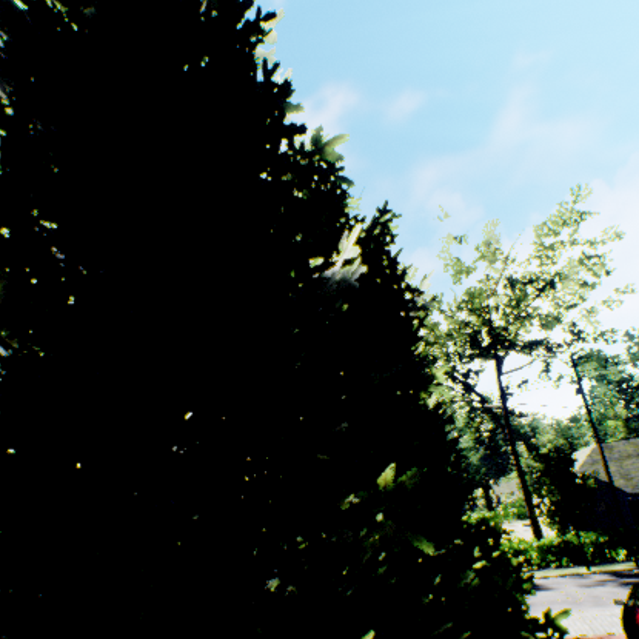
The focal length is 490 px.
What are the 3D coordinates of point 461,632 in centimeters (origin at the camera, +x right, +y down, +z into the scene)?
(157, 350, 520)

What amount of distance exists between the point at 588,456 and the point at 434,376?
42579 mm

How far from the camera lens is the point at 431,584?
80.1 inches

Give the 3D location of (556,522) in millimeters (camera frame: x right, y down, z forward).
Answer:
(13548, 11878, 28264)

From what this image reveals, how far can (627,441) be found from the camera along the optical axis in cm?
4450

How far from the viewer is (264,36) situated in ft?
12.0

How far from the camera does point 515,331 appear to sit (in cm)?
3609

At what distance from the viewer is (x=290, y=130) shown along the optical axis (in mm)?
2869

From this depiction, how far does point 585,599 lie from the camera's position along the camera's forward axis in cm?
2093

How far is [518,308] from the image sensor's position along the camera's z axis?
34.8m

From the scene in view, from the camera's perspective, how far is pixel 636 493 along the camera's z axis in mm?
38742

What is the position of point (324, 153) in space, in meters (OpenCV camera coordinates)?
(0.01, -1.14, 3.71)

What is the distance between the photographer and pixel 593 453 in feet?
145
